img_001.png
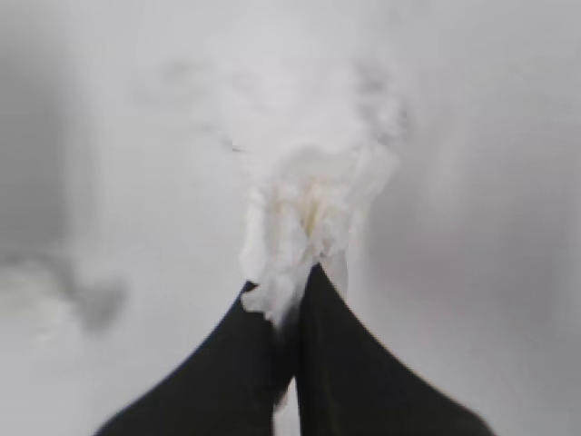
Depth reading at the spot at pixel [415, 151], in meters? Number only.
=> 0.219
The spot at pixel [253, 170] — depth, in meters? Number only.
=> 0.237
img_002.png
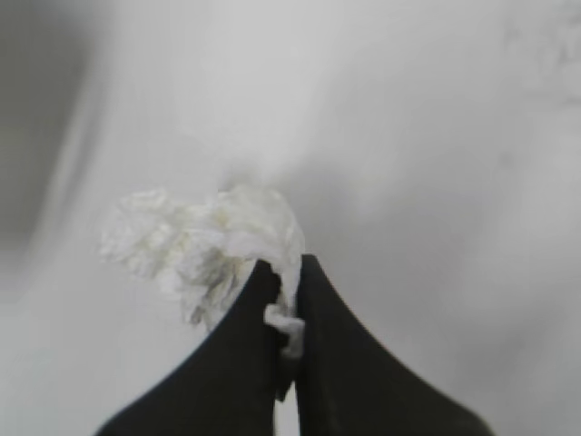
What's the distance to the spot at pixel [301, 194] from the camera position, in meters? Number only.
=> 0.171
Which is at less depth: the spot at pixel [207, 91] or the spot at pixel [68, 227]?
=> spot at pixel [207, 91]
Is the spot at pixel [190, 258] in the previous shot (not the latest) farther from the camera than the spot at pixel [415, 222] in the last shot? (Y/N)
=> Y
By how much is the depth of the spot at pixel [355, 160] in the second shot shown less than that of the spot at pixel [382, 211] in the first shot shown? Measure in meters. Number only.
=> 0.064
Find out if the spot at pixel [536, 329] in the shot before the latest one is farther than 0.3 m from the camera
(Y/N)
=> N
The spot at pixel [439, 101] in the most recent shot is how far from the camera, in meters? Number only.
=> 0.154
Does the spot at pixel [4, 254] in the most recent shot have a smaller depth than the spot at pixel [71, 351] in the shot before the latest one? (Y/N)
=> Y
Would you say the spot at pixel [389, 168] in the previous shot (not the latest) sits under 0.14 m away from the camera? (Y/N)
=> N
